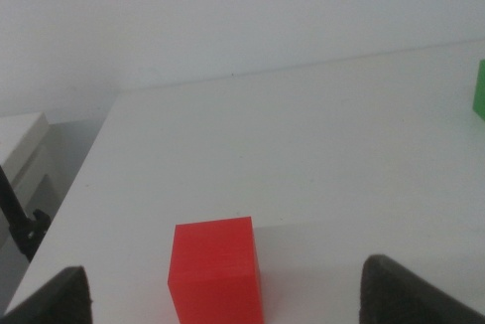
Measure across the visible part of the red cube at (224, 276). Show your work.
Physical size ~ 5.2 cm
Edges: (167, 282), (259, 273)
Size in the image = sqrt((259 - 167)**2 + (282 - 273)**2) = 92 px
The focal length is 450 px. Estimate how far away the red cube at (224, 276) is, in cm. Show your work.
Distance from the camera = focal length * physical size / size in the image = 450 * 5.2 / 92 = 25.4 cm
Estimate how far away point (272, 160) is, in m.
0.432
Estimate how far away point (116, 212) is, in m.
0.407
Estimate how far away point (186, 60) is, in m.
0.606
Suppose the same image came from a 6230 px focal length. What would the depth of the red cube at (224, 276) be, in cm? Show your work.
Distance from the camera = focal length * physical size / size in the image = 6230 * 5.2 / 92 = 352.1 cm
